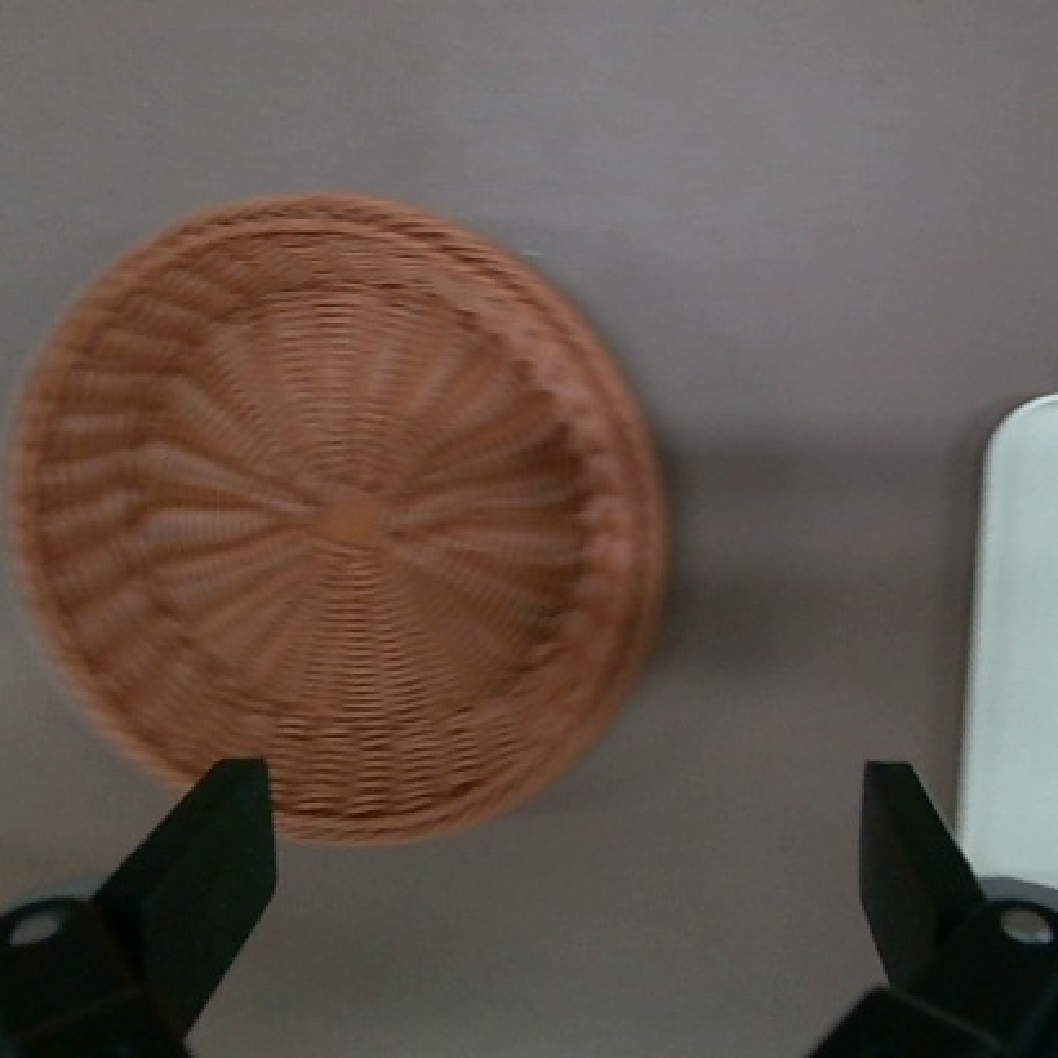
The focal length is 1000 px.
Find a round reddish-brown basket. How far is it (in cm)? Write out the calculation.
Pixel: (341, 504)
Endpoints: (33, 376), (644, 653)
Span in the image = √((644 − 33)² + (653 − 376)²) = 671 px
Actual span ≈ 28.9 cm
Distance from the camera = focal length × actual span ÷ span in the image = 1000 × 28.9 ÷ 671 = 43.1 cm
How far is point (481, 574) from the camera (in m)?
0.480
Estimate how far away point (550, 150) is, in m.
0.457
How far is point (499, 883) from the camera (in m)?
0.523
